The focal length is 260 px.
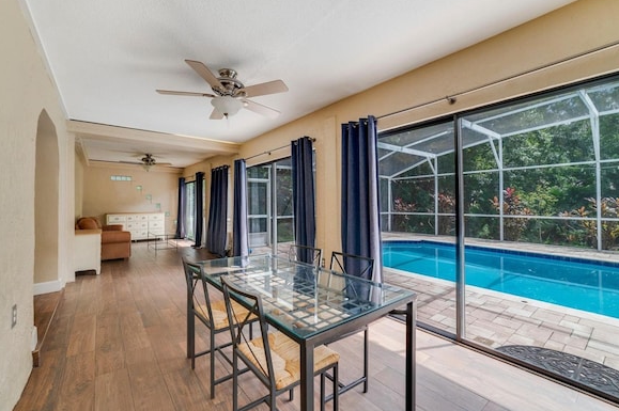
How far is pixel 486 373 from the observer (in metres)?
2.07

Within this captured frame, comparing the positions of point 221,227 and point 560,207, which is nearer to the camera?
point 560,207

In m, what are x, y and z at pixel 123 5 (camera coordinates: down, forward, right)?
(-1.33, 1.69, -1.25)

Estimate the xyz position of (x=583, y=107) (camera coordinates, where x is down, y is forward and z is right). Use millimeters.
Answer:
(-888, 2501, 2453)

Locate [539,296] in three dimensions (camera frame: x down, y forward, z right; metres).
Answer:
(1.20, 3.68, 3.03)

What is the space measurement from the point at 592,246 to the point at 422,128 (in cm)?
220

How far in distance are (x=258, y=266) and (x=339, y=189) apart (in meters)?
1.50

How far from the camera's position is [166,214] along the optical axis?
9238 mm

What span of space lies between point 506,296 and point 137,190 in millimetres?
10096

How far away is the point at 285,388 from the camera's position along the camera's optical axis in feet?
4.23

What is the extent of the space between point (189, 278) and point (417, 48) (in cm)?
276

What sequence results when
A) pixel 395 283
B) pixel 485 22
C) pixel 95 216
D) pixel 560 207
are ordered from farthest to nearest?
pixel 95 216 > pixel 395 283 > pixel 560 207 > pixel 485 22

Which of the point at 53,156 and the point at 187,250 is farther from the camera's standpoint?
the point at 187,250

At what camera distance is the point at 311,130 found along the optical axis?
3.88 metres

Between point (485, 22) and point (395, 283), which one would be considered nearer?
point (485, 22)

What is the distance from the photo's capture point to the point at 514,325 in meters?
2.82

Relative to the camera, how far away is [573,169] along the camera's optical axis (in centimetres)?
290

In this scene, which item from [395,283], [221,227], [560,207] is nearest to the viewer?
[560,207]

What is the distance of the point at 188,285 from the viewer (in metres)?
2.21

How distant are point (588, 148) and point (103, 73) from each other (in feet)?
15.7

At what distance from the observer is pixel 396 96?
2864 millimetres

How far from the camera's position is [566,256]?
424cm

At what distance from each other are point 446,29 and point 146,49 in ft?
7.99
